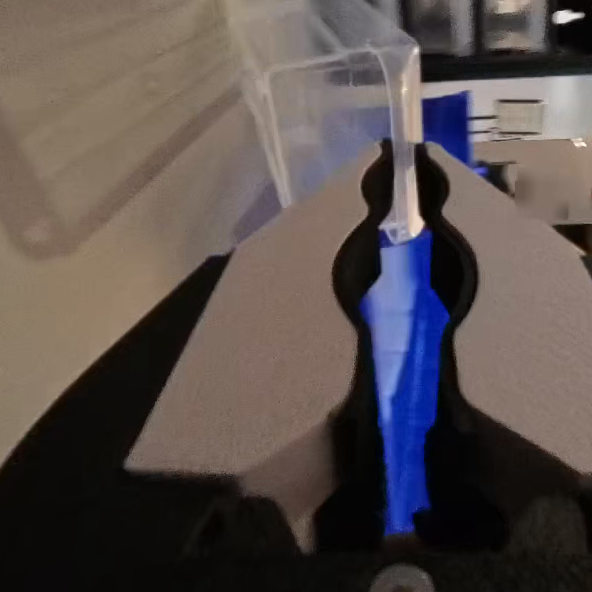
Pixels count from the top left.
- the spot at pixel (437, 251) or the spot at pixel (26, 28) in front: spot at pixel (437, 251)
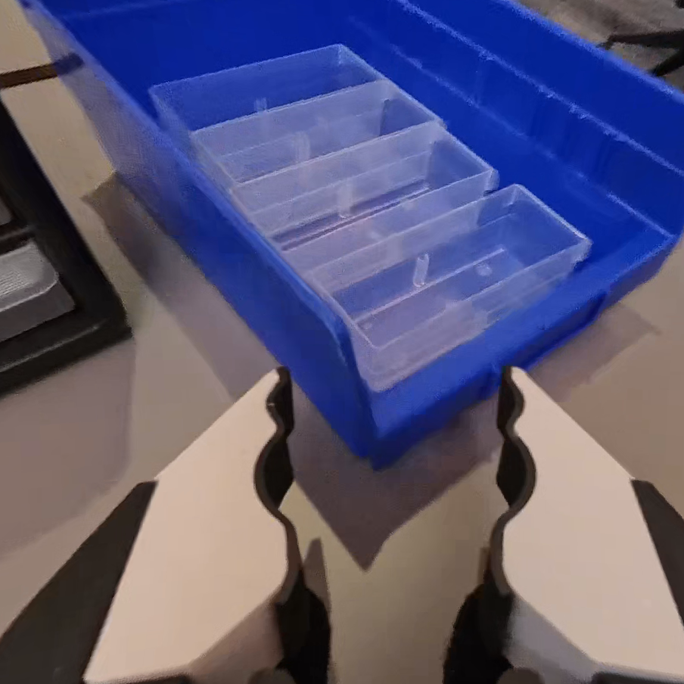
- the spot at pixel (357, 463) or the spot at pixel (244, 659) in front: spot at pixel (244, 659)
